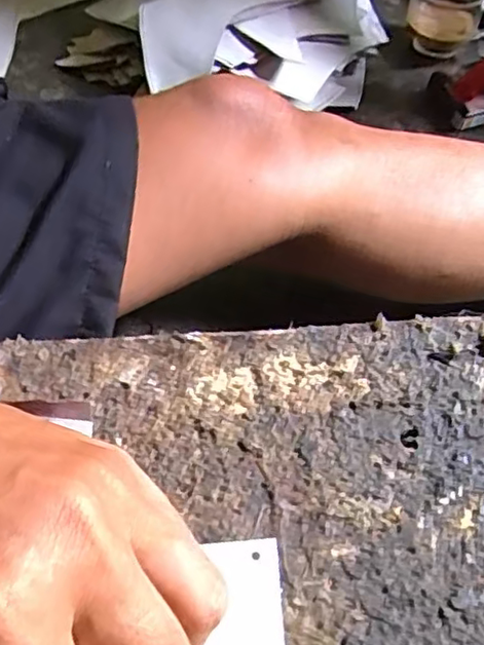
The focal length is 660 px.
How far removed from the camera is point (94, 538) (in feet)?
0.543

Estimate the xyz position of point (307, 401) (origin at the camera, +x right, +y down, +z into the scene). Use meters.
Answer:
(0.028, 0.033, 0.275)

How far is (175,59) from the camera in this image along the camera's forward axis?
1.849 ft

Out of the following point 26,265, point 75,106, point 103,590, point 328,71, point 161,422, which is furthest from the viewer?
point 328,71

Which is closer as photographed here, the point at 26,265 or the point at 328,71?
the point at 26,265

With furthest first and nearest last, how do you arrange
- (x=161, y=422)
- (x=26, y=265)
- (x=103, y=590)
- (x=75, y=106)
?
(x=75, y=106) > (x=26, y=265) > (x=161, y=422) > (x=103, y=590)

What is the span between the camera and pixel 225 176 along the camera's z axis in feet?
1.244

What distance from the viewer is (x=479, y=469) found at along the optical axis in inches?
10.17

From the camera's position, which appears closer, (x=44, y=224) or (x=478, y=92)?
(x=44, y=224)

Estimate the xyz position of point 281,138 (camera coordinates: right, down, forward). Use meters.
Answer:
(0.024, -0.112, 0.400)

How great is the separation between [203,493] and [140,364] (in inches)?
2.54

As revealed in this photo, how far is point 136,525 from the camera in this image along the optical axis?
0.602 feet

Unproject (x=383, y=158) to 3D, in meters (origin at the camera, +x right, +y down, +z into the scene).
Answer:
(0.093, -0.108, 0.434)

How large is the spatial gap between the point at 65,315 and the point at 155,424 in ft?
0.369

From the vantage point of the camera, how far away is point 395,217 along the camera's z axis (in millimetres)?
422

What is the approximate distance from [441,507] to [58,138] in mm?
273

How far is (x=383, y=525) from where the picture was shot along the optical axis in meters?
0.246

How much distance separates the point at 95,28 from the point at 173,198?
0.353 meters

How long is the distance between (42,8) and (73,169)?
1.405 ft

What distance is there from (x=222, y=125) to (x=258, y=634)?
0.901 feet

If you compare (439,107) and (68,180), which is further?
(439,107)

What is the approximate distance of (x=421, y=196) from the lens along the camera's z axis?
42.6 centimetres

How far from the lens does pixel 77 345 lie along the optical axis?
0.288 meters
